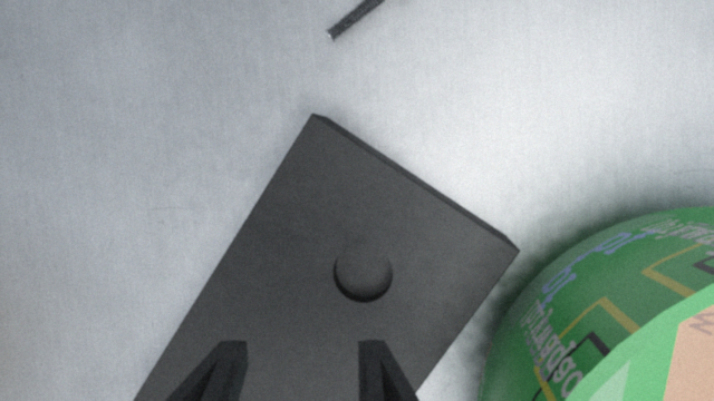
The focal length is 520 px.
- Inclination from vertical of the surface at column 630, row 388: 90 degrees
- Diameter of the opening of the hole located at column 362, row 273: 18 millimetres
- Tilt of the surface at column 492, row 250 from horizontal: 0 degrees
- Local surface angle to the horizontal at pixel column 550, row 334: 87 degrees
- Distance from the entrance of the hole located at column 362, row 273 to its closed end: 6 millimetres
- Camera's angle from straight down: 9 degrees
